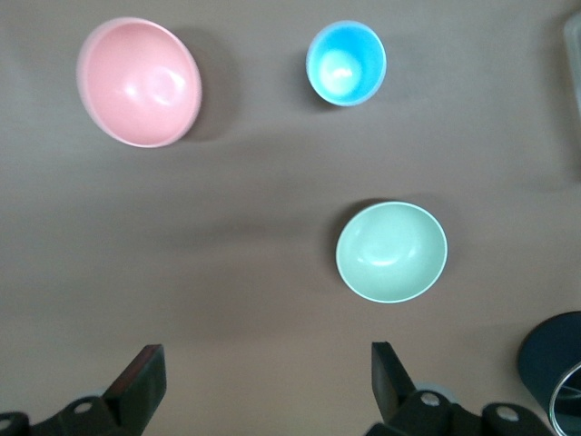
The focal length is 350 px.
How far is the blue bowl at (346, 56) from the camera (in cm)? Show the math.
True size ≈ 8.9 cm
Edge pixels: (317, 34), (375, 92)
Apparent size = √((375 − 317)² + (92 − 34)²) = 82 px
Depth = focal length × true size / apparent size = 350 × 8.9 / 82 = 38.0 cm
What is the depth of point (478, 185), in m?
0.457
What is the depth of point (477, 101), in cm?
42.6
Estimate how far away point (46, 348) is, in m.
0.576
